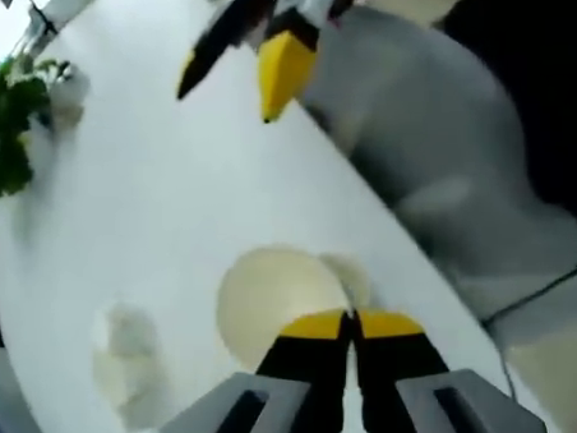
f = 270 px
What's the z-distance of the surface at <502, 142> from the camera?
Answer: 18.5 centimetres.
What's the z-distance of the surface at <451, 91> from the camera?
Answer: 20.6 centimetres.
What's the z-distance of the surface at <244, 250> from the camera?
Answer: 32.2 centimetres.
